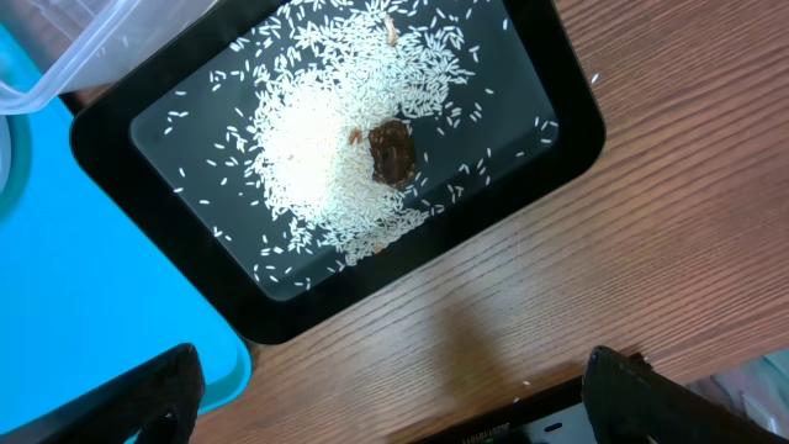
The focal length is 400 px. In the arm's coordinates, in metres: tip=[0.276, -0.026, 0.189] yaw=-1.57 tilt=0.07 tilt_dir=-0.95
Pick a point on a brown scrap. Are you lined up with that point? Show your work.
Brown scrap: pixel (393, 151)
Where the gripper would land: (376, 170)
Error right in the picture ≈ 0.011 m
Error up in the picture ≈ 0.014 m
Picture right, in the arm's axes = (cos(yaw), sin(yaw)) = (cos(-1.57), sin(-1.57)) = (0.001, -1.000)
Picture up, in the arm's axes = (-sin(yaw), cos(yaw)) = (1.000, 0.001)
Move = error right * picture right + error up * picture up = 0.011 * (0.001, -1.000) + 0.014 * (1.000, 0.001) = (0.014, -0.011) m
Target = tip + move = (0.276, -0.026) + (0.014, -0.011) = (0.290, -0.037) m
Length of the move = sqrt(0.014^2 + (-0.011)^2) = 0.018 m
Lined up (within 0.02 m)? 0.018 < 0.02, so yes
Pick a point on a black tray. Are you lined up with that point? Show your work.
Black tray: pixel (147, 123)
Where the gripper would land: (376, 170)
Error right in the picture ≈ -0.149 m
Error up in the picture ≈ 0.028 m
Picture right, in the arm's axes = (cos(yaw), sin(yaw)) = (cos(-1.57), sin(-1.57)) = (0.001, -1.000)
Picture up, in the arm's axes = (-sin(yaw), cos(yaw)) = (1.000, 0.001)
Move = error right * picture right + error up * picture up = -0.149 * (0.001, -1.000) + 0.028 * (1.000, 0.001) = (0.028, 0.149) m
Target = tip + move = (0.276, -0.026) + (0.028, 0.149) = (0.304, 0.123) m
Length of the move = sqrt(0.028^2 + 0.149^2) = 0.152 m
Lined up (within 0.02 m)? 0.152 >= 0.02, so no
